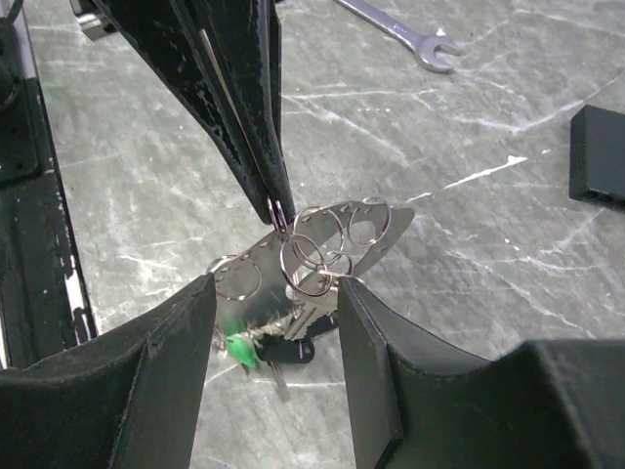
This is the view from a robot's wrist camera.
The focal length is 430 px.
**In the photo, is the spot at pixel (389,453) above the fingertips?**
No.

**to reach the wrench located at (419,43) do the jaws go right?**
yes

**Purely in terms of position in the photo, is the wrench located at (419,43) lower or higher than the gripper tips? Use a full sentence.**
The wrench located at (419,43) is higher in the photo.

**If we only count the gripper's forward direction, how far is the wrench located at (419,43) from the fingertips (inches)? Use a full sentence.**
The wrench located at (419,43) lies ahead of the gripper tips, along the gripper axis, by 15.1 inches.

